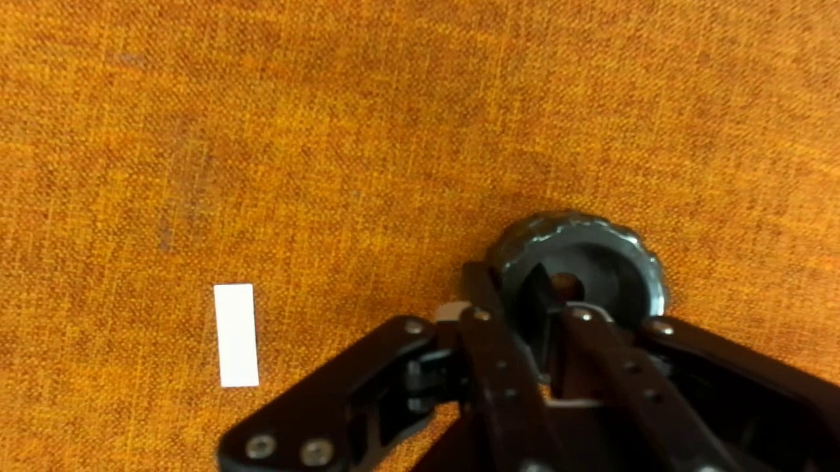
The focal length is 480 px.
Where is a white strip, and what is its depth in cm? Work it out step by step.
Position in the image: (234, 295)
Opposite edges: (233, 284), (239, 386)
Apparent size = √((239 − 233)² + (386 − 284)²) = 102 px
Physical size ≈ 3.8 cm
Depth = focal length × physical size ÷ apparent size = 480 × 3.8 ÷ 102 = 17.9 cm
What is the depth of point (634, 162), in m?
0.18
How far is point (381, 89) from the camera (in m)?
0.17
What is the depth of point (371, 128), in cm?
17.6
